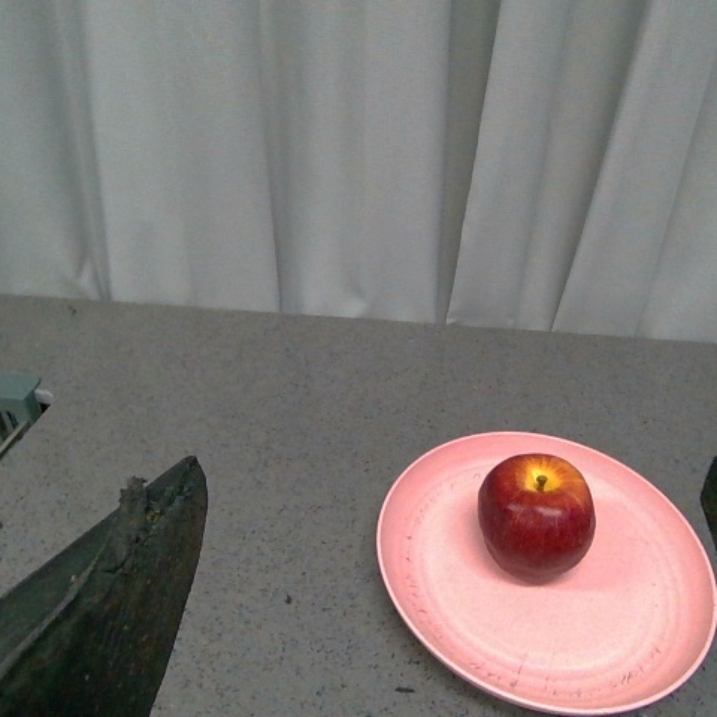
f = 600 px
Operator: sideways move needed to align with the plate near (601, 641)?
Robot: My estimate is 0.121 m right.
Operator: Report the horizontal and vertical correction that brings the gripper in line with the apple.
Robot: Shift 0.080 m right and 0.196 m down.
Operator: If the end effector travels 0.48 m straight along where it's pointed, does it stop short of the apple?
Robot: no
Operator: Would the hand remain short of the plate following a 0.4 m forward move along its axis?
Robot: no
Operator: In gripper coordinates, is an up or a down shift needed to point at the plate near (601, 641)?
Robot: Go down.
